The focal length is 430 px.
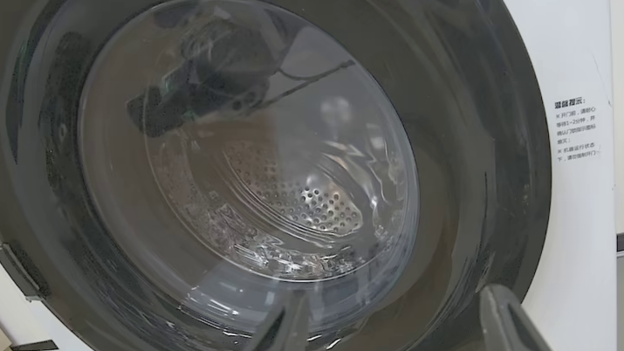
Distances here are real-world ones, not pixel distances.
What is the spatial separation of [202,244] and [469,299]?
273 mm

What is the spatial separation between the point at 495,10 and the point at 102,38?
0.285 metres

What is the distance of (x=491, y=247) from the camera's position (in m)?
0.302

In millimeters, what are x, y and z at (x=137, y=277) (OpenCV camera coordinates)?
(-171, 103, 448)

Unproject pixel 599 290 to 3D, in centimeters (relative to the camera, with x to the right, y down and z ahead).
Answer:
(23.4, 9.3, 30.8)

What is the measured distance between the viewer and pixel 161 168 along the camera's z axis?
439 millimetres

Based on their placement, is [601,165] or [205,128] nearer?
[601,165]

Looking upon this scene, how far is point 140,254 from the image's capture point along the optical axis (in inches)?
17.73

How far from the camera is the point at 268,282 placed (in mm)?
438

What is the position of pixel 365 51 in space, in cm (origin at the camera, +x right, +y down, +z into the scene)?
(3.5, -7.8, 28.3)

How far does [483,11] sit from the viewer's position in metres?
0.252

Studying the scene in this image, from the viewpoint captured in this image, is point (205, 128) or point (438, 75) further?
point (205, 128)

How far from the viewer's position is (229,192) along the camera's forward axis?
0.443 metres

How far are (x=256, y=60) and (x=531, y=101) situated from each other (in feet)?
0.699

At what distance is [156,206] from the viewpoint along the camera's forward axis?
1.476 feet

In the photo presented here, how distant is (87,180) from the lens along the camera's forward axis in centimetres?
42.8

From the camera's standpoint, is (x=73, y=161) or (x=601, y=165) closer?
(x=601, y=165)

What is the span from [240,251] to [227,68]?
181 mm

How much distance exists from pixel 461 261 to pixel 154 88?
11.52 inches

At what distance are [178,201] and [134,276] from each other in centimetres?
8.6

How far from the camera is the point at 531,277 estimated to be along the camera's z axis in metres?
0.304
